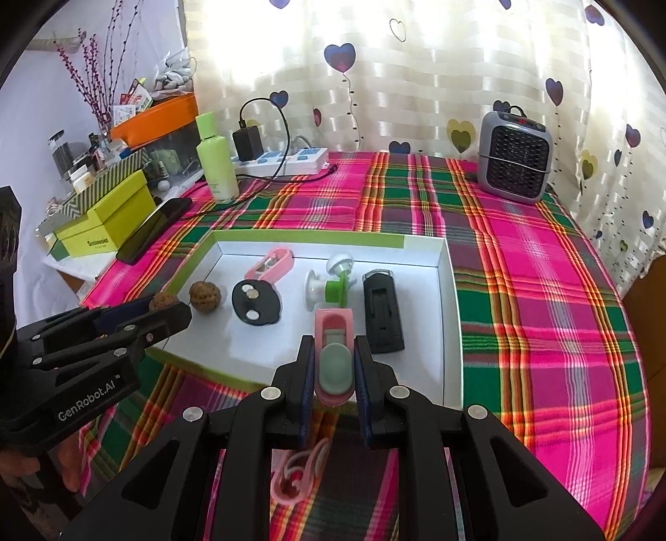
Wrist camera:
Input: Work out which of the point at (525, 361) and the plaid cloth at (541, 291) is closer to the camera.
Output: point at (525, 361)
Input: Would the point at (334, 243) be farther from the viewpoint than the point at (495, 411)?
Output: yep
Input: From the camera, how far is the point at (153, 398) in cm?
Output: 16.3
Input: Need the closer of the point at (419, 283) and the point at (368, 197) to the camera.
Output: point at (419, 283)
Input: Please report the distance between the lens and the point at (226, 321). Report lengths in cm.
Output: 21.2
